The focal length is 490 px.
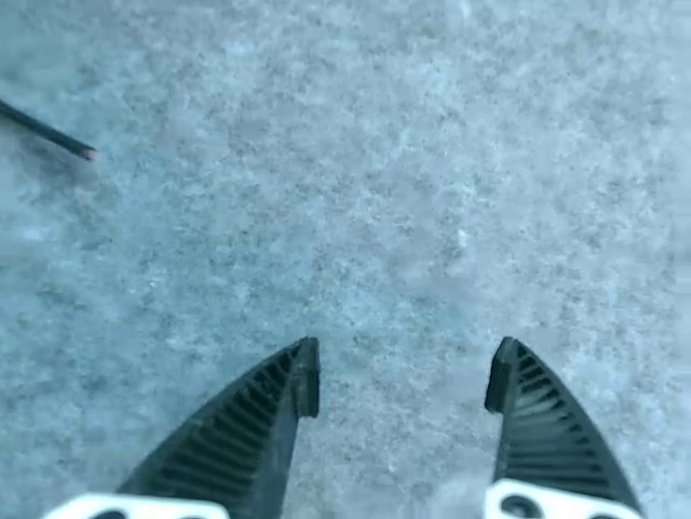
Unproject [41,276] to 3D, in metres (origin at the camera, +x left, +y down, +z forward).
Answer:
(0.081, 0.004, 0.125)

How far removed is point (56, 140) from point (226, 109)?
4.3 cm

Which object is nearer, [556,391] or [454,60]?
[556,391]

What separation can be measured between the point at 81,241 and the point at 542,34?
0.142 m

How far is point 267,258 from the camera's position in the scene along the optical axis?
0.428 ft

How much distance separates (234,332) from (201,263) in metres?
0.020

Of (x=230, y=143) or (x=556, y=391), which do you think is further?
(x=230, y=143)

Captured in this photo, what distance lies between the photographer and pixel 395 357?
13.3cm

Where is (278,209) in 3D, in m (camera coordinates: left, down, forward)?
(0.021, -0.014, 0.131)

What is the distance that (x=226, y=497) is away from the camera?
0.258 feet

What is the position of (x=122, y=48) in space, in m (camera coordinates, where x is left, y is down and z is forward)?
(0.063, -0.057, 0.131)

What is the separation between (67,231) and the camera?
126 mm

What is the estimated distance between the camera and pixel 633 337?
14.1 centimetres

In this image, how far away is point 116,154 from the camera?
0.129 m

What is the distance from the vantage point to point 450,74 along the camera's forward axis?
14.0 cm

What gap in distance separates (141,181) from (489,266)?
97 millimetres

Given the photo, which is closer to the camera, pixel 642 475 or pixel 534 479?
pixel 534 479

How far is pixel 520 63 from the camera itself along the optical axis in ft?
0.470

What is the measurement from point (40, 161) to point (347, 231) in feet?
0.269

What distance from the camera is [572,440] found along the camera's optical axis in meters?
0.088

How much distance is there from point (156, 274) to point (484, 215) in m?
0.091
